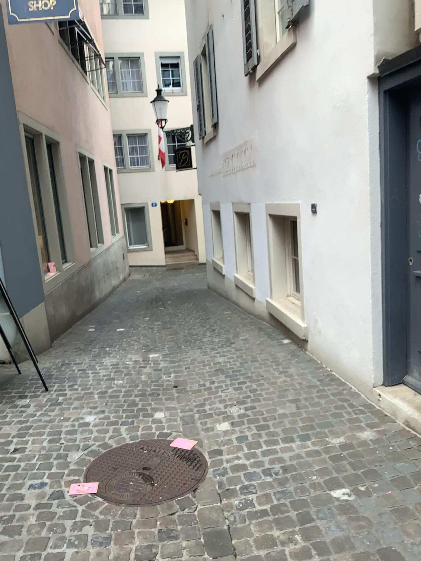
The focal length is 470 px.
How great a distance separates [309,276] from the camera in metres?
4.33

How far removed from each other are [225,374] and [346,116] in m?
2.34

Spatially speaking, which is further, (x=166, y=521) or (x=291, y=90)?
(x=291, y=90)

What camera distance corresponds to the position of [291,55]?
4250 millimetres

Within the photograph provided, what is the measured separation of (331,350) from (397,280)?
1.04m

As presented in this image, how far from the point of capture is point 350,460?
8.55 ft

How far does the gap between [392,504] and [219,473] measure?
913 millimetres

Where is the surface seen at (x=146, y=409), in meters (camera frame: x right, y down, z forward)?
(-0.47, 1.02, 3.54)

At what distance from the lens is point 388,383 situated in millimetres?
3238

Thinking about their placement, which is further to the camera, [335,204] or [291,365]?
[291,365]

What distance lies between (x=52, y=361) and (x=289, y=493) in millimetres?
3130

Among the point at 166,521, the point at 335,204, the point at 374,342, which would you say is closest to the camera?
the point at 166,521

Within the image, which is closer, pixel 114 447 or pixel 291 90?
pixel 114 447

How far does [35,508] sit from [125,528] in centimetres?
51

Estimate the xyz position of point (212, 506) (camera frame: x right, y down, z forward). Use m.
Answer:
(0.02, 1.16, 2.36)

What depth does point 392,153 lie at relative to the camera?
3.00 m

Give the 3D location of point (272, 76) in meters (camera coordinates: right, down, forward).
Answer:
(0.66, -2.08, 4.94)

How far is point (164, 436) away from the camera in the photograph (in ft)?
10.2

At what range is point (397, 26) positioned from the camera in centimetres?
279

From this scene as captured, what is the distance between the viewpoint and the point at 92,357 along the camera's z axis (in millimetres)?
4930

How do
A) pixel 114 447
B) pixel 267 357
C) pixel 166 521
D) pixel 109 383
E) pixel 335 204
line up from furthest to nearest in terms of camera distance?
pixel 267 357 > pixel 109 383 > pixel 335 204 > pixel 114 447 > pixel 166 521

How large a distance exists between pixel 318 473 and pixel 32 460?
168cm

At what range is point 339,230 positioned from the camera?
355cm
